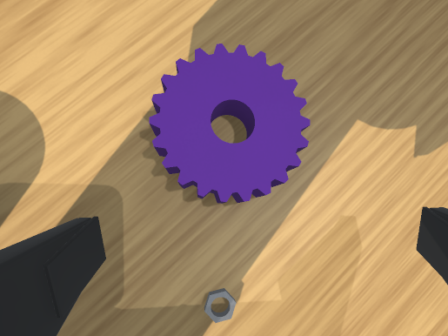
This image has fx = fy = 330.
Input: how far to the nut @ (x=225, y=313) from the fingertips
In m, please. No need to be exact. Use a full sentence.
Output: The straight-line distance between the gripper tips and the nut @ (x=225, y=313) is 0.04 m.
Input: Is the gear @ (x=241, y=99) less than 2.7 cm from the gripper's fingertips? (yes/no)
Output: No.
